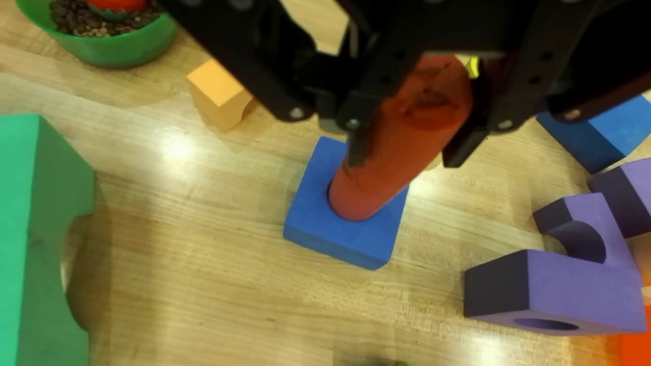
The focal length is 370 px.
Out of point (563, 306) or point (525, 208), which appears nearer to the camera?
point (563, 306)

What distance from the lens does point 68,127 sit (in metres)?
0.320

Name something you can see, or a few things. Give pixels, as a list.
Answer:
- cylinder [364, 195]
- blue square block [335, 236]

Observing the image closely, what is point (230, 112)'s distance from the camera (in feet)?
1.062

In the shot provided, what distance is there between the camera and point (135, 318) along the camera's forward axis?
0.893 feet

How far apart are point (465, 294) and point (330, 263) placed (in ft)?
0.385

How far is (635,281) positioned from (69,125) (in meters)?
0.454

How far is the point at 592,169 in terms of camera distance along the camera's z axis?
38.7cm

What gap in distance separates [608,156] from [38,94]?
20.99 inches

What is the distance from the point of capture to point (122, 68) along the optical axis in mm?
350

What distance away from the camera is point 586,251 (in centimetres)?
32.4

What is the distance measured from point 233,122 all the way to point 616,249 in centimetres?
33.7

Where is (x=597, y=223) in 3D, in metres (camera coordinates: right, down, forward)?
(0.225, 0.032, 0.311)

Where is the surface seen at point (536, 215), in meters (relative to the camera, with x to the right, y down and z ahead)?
(0.198, 0.029, 0.354)

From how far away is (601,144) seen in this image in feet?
1.195

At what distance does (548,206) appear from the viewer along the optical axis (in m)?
0.338
